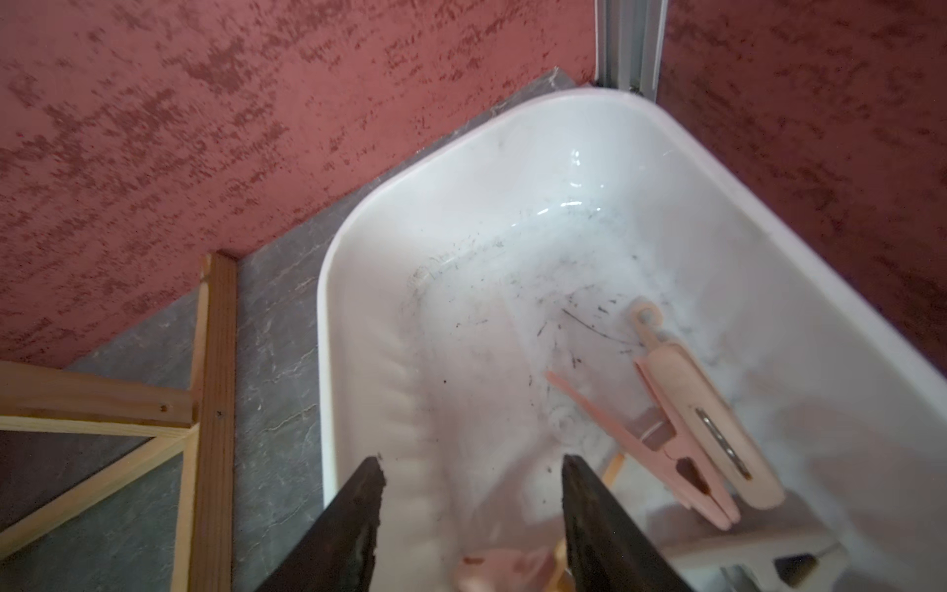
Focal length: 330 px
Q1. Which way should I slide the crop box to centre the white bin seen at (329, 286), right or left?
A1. left

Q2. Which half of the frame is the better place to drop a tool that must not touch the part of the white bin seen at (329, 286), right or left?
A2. right

